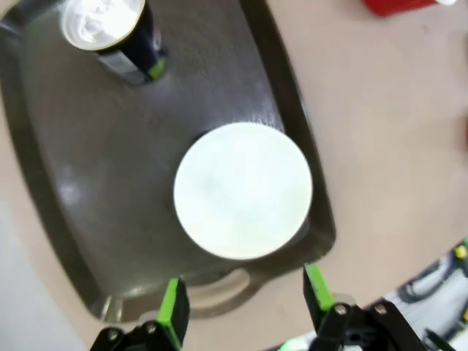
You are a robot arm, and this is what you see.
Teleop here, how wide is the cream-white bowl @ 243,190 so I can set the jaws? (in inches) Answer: 4 in.
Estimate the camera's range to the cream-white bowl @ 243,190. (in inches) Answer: 8 in.
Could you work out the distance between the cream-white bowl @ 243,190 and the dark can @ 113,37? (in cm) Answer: 14 cm.
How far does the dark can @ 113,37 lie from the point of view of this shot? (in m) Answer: 0.12 m.
